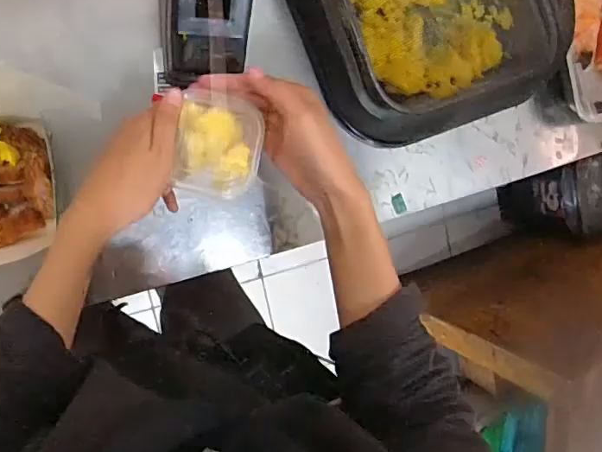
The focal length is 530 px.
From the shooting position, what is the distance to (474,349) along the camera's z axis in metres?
1.010

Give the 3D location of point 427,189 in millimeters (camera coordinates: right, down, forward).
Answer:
(145, -41, 593)

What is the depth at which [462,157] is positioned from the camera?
0.612m

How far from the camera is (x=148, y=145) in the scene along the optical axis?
1.220ft

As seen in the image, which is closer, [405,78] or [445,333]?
[405,78]

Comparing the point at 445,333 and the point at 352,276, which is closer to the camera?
the point at 352,276

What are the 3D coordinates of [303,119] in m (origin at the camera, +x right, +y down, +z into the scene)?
(0.003, -0.078, 0.390)

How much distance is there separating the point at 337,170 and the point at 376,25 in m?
0.220

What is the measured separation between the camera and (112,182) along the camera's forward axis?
0.363 metres

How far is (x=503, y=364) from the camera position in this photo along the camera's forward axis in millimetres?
953

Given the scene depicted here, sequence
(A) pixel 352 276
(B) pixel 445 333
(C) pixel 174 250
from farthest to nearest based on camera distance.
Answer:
1. (B) pixel 445 333
2. (C) pixel 174 250
3. (A) pixel 352 276

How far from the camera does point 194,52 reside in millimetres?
419

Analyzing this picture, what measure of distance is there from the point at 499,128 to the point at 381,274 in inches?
12.80

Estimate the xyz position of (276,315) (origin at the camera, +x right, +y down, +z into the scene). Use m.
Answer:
(-0.063, 0.244, 1.454)

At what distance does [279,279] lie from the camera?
1437mm

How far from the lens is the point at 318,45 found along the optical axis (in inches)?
20.70

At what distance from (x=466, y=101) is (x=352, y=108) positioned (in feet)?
0.416

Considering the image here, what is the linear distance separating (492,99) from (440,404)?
1.098ft

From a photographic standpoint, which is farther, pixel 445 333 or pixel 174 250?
pixel 445 333

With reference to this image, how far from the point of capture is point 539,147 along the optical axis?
649 mm

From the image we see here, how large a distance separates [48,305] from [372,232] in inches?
9.76

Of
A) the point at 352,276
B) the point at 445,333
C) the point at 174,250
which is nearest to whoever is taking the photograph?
the point at 352,276

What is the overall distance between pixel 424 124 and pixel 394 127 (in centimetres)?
3.4
